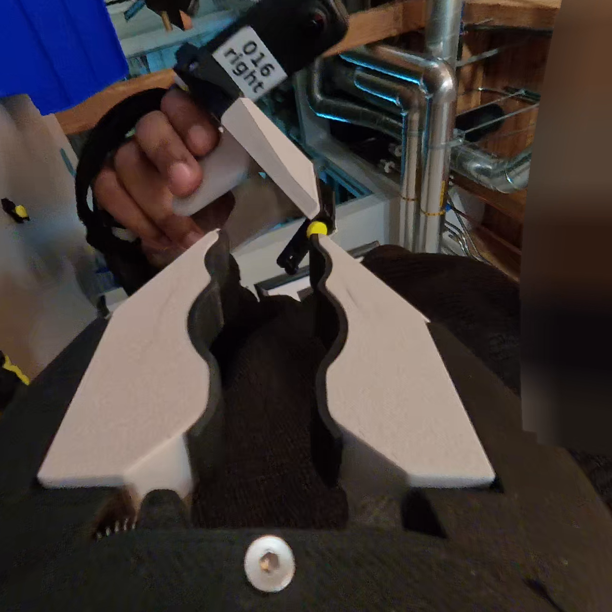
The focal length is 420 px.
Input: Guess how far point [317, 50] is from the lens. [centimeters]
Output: 24.9
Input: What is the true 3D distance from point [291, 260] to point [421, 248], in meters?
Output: 3.239
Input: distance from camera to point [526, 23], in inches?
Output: 92.7
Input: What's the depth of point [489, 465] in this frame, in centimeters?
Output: 6.9
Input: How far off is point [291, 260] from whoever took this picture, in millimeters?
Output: 162
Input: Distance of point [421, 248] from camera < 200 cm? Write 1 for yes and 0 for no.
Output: 0
